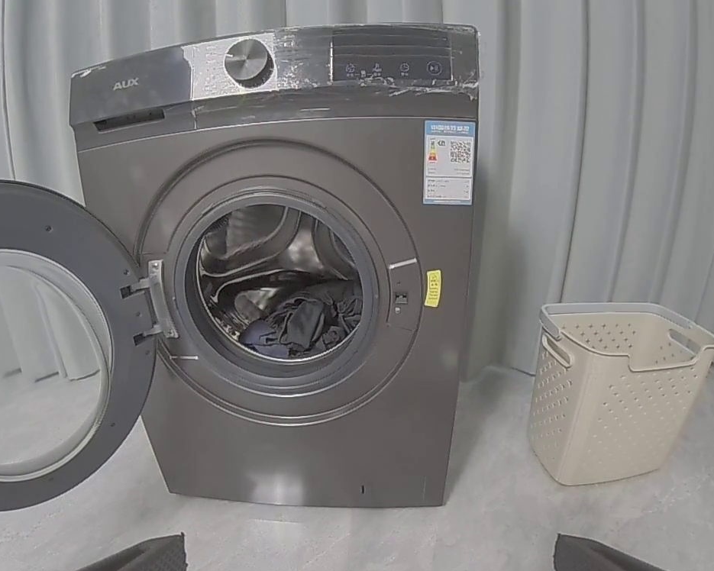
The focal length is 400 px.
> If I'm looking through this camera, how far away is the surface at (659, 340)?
85.9 centimetres
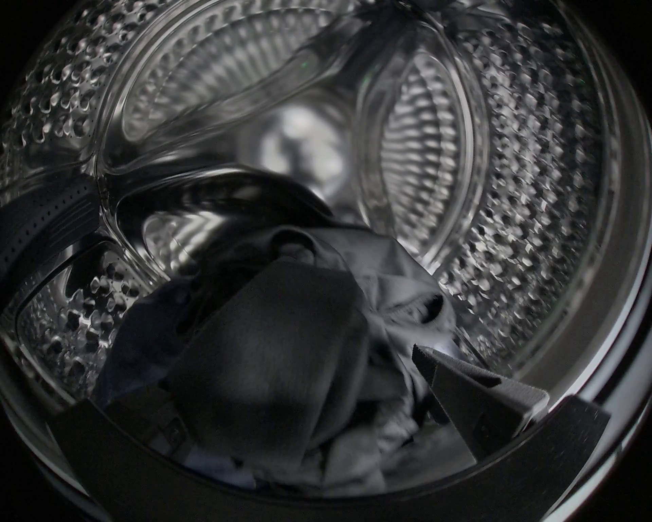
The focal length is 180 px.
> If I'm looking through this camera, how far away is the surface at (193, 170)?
12.4 centimetres
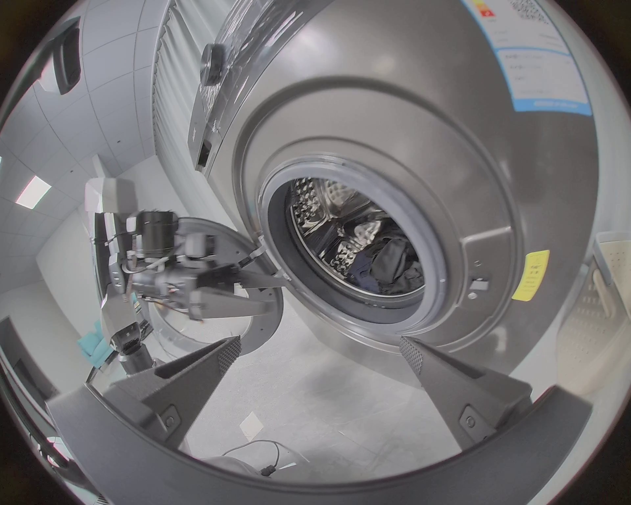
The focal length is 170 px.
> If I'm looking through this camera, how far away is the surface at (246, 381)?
66.7 centimetres
